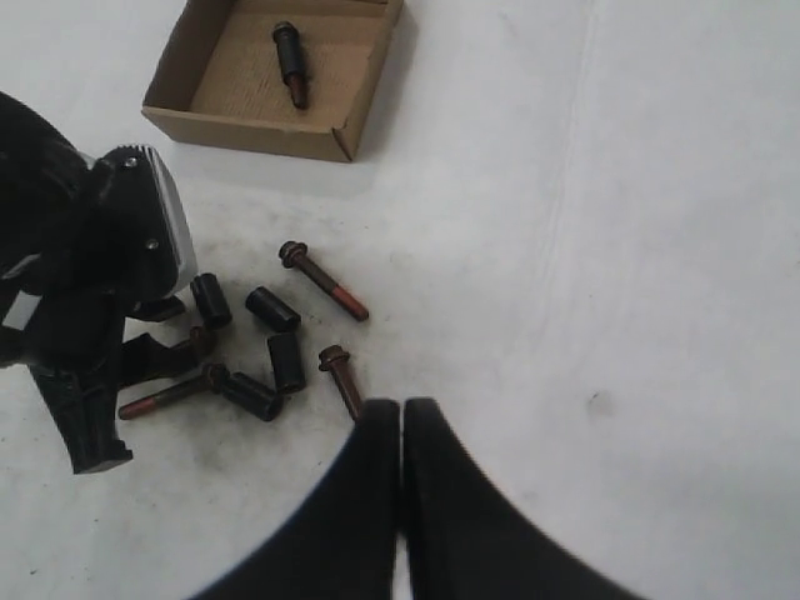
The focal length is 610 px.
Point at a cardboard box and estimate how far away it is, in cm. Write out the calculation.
Pixel: (244, 135)
Endpoints: (162, 56), (378, 82)
Size in the image = sqrt((378 - 162)**2 + (82 - 56)**2) = 218 px
Actual size ~ 16.5 cm
Distance = focal length * actual size / size in the image = 610 * 16.5 / 218 = 46.2 cm
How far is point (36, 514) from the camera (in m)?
0.386
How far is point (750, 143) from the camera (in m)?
0.379
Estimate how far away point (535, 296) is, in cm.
37.0
